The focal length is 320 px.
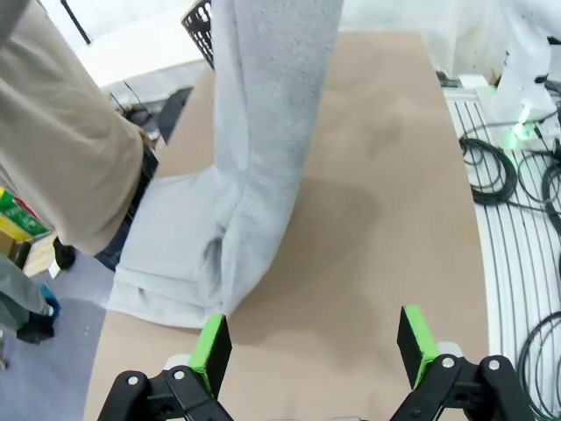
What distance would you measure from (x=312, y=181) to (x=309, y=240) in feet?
0.35

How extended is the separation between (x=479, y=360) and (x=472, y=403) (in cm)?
31.9

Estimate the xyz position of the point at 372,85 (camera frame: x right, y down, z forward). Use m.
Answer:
(0.191, -0.269, 0.606)

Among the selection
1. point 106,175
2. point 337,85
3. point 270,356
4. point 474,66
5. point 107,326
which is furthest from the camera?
point 474,66

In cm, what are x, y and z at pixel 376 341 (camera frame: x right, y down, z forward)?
(12.0, 15.9, 36.4)

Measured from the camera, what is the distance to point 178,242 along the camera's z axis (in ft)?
1.66

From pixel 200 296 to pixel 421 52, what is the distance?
704 mm

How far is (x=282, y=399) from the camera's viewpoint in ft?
1.15

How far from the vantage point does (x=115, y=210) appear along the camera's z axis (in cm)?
58.9

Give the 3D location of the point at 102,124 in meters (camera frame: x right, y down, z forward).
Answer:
(-0.343, -0.172, 0.527)

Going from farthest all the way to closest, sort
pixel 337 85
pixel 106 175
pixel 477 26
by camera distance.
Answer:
1. pixel 477 26
2. pixel 337 85
3. pixel 106 175

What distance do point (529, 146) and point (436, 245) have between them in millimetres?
470

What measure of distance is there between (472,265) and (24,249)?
9.169 feet

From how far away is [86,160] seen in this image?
1.632 feet

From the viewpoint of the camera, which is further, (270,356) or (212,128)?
(212,128)

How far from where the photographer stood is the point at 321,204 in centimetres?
48.7

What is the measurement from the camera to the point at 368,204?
0.47 m

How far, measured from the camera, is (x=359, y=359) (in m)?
0.36

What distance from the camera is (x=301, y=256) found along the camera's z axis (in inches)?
17.69

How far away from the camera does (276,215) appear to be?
0.668 ft

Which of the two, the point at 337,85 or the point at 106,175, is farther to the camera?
the point at 337,85

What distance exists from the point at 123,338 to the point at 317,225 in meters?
0.36

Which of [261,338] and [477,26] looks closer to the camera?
[261,338]
